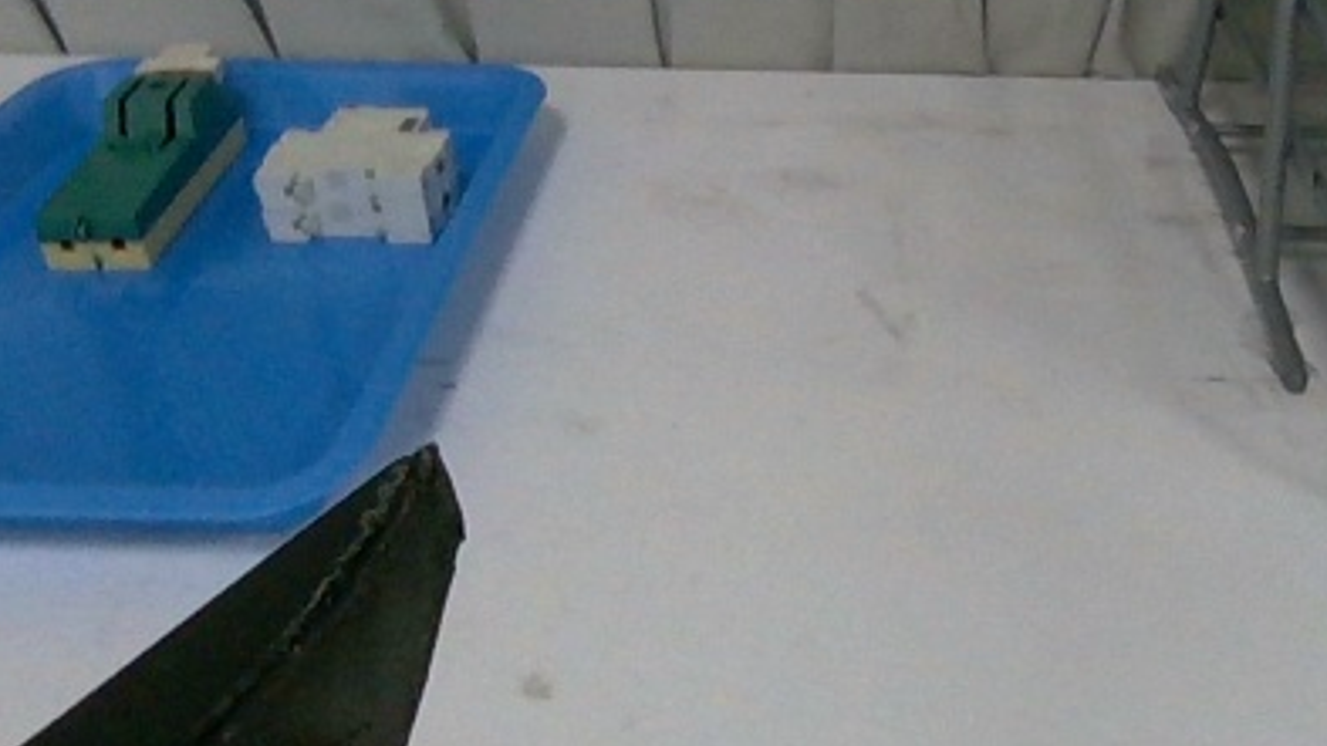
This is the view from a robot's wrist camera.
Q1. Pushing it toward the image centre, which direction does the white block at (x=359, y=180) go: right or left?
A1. right

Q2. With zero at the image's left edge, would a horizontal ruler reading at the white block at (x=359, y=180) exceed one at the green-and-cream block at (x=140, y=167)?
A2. yes

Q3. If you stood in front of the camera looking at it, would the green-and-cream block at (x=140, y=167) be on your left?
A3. no

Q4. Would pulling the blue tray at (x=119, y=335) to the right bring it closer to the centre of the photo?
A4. yes

